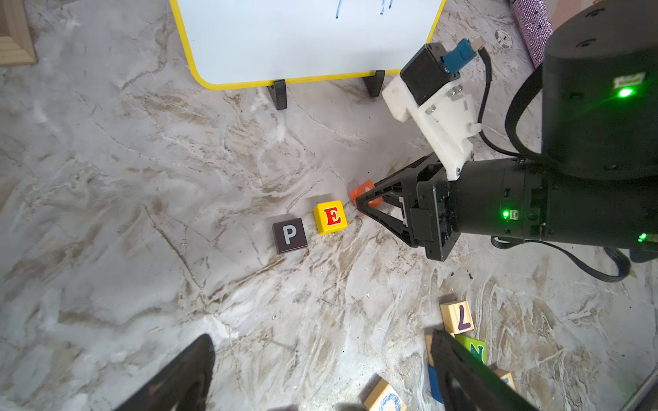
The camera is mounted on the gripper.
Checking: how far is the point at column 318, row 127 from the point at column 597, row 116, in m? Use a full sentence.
The distance from the point at column 318, row 127 to the point at column 597, row 116 is 0.24 m.

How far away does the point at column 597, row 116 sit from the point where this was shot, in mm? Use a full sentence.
The point at column 597, row 116 has a depth from the camera of 99 mm.

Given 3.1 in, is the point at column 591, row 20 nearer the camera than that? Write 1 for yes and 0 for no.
0

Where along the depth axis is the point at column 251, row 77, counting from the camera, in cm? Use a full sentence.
The estimated depth of the point at column 251, row 77 from the camera is 25 cm.

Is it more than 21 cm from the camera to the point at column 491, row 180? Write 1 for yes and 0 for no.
0

